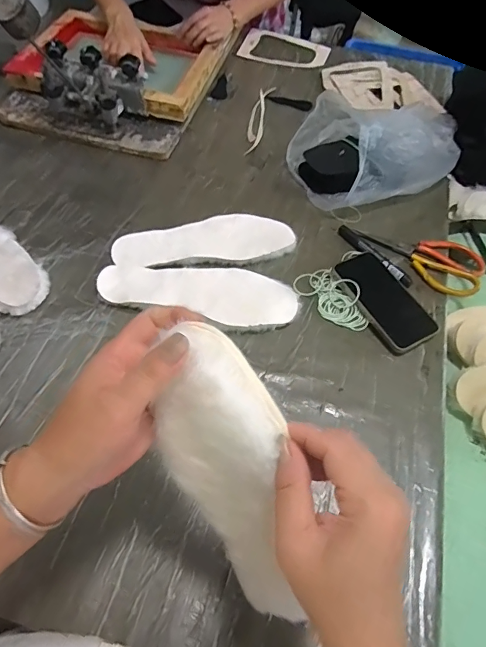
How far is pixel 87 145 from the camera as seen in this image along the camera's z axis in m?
0.769

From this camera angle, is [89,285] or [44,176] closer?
[89,285]

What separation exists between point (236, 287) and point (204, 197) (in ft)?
0.727

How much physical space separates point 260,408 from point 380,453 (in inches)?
11.38

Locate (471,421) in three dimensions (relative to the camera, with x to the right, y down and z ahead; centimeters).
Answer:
(29.3, 12.5, 54.0)

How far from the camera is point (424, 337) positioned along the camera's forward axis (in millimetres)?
554

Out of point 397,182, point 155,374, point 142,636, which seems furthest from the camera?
point 397,182

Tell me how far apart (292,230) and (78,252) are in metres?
0.329

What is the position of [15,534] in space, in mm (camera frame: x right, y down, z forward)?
(-145, 135, 270)

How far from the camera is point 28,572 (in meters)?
0.405

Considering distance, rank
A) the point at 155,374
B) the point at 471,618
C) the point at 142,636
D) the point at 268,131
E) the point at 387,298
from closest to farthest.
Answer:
the point at 155,374 → the point at 142,636 → the point at 471,618 → the point at 387,298 → the point at 268,131

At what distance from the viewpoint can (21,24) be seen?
0.537m

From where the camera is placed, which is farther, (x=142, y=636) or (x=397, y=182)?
(x=397, y=182)

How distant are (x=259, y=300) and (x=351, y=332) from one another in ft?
0.435

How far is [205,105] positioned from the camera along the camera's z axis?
870 mm

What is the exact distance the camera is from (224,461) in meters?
0.267

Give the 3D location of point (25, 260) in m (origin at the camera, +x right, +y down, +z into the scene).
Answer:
(-0.308, -0.090, 0.597)

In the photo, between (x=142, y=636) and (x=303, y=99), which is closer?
(x=142, y=636)

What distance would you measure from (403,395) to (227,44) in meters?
0.887

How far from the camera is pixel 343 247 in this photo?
658 mm

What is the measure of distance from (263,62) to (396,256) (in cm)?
62.2

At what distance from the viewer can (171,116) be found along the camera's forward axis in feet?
2.568

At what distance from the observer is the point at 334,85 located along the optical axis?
906mm
